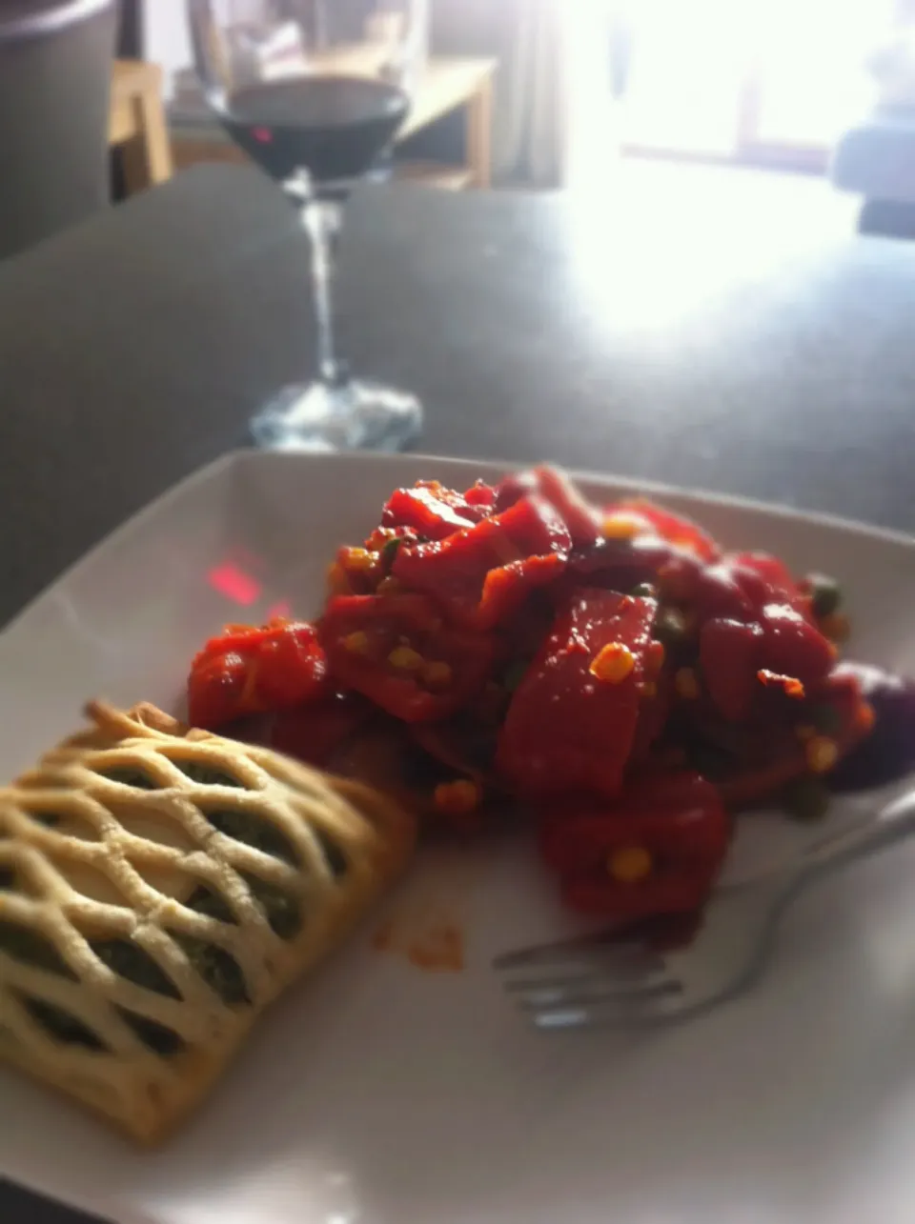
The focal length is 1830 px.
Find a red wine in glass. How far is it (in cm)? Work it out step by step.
Position in the image: (315, 124)
Edges: (227, 129), (403, 119)
Size in the image = √((403 - 227)² + (129 - 119)²) = 176 px
Physical size ≈ 5.9 cm
Depth = focal length · physical size / size in the image = 1830 · 5.9 / 176 = 61.3 cm
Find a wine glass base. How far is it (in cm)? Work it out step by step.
Position in the image: (338, 419)
Edges: (252, 422), (421, 415)
Size in the image = √((421 - 252)² + (422 - 415)²) = 169 px
Physical size ≈ 6.4 cm
Depth = focal length · physical size / size in the image = 1830 · 6.4 / 169 = 69.3 cm
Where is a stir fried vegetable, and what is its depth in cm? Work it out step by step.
Position in the image: (566, 678)
Edges: (213, 639), (870, 732)
Size in the image = √((870 - 213)² + (732 - 639)²) = 664 px
Physical size ≈ 18.6 cm
Depth = focal length · physical size / size in the image = 1830 · 18.6 / 664 = 51.3 cm
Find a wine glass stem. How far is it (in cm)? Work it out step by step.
Position in the image: (321, 280)
Edges: (318, 200), (329, 386)
Size in the image = √((329 - 318)² + (386 - 200)²) = 186 px
Physical size ≈ 6.9 cm
Depth = focal length · physical size / size in the image = 1830 · 6.9 / 186 = 67.9 cm
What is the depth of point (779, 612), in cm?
52.2
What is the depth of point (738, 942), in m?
0.477
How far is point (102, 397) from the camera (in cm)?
72.3
